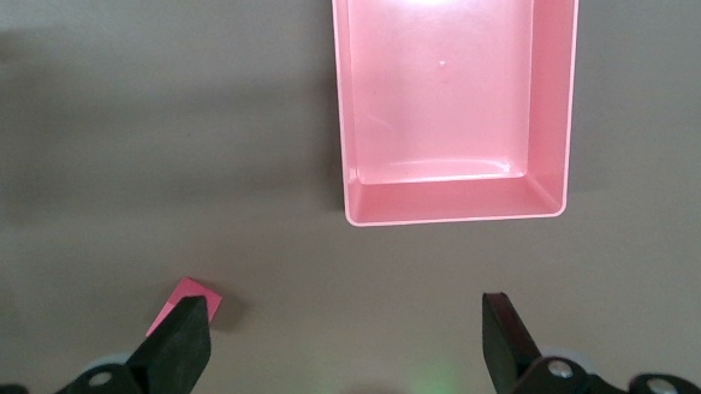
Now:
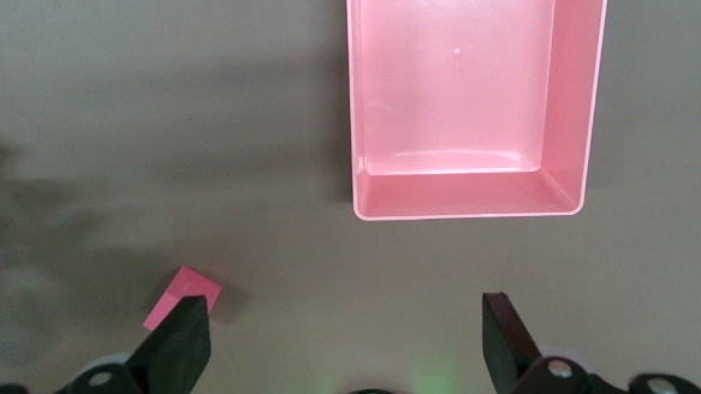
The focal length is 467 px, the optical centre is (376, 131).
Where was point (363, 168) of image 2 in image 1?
[355, 178]
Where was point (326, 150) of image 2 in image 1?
[320, 161]
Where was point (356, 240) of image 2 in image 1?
[351, 248]
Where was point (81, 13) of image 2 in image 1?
[85, 37]
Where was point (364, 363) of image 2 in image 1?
[363, 370]
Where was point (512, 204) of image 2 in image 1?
[498, 208]
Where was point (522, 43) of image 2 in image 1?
[503, 55]
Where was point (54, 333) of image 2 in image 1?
[60, 346]
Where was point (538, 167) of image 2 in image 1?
[524, 173]
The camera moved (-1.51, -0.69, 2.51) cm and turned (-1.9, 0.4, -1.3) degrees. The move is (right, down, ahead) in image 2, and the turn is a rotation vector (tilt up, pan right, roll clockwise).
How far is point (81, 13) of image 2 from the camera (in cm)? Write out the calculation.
Same point in image 1: (85, 37)
Lens distortion: small
With the camera's turn undone = (85, 37) rotated by (1.9, -0.4, 1.3) degrees = (81, 14)
Shift in y = 14 - 13 = 1 px, too small to triangulate
Depth ~ 52.0 cm
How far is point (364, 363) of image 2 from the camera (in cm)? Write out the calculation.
Same point in image 1: (363, 370)
Lens distortion: small
With the camera's turn undone = (363, 370) rotated by (1.9, -0.4, 1.3) degrees = (355, 350)
Shift in y = 350 - 363 = -13 px
Pixels from centre = 350 - 131 = 219 px
Depth = (focal length * move down - pixels from centre * move ahead) / shift = (467 * (-0.69) - 219 * 2.51) / (-13) = (-322.23 - 549.69) / (-13) = -871.92 / (-13) = 67.1 cm
